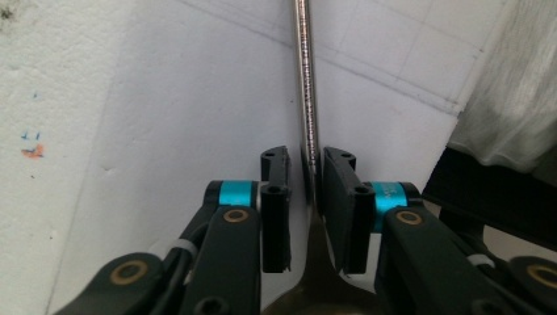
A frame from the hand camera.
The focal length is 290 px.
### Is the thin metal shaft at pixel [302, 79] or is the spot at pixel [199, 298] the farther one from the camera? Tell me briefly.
The thin metal shaft at pixel [302, 79] is further away.

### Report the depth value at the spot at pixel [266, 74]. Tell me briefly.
It's roughly 102 millimeters from the lens.

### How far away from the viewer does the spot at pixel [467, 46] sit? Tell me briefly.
The camera is 100 millimeters from the spot at pixel [467, 46].

